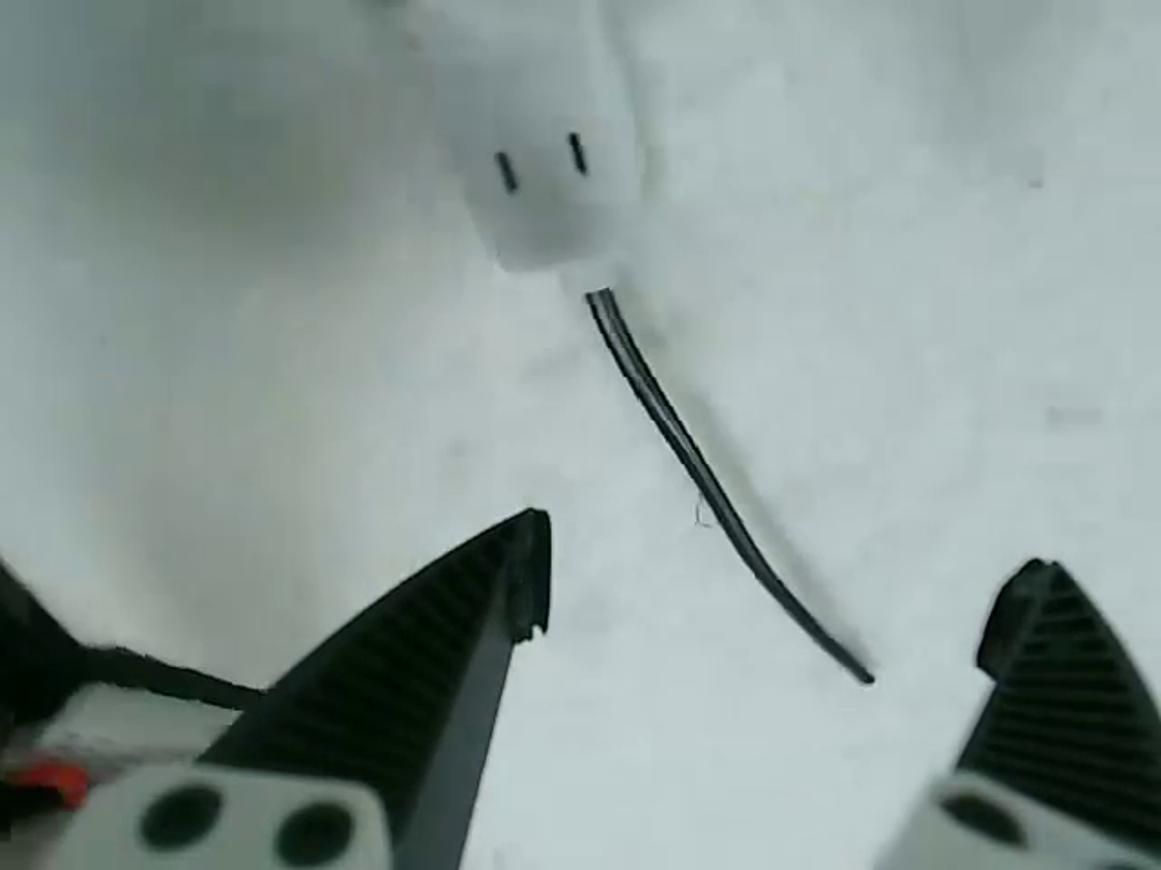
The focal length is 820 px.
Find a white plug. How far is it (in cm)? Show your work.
Pixel: (530, 86)
Edges: (451, 151), (632, 103)
Size in the image = √((632 - 451)² + (151 - 103)²) = 187 px
Real size ≈ 3.3 cm
Distance = focal length · real size / size in the image = 820 · 3.3 / 187 = 14.5 cm
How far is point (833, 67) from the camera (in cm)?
13.5
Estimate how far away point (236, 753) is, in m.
0.08
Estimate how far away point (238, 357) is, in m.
0.17
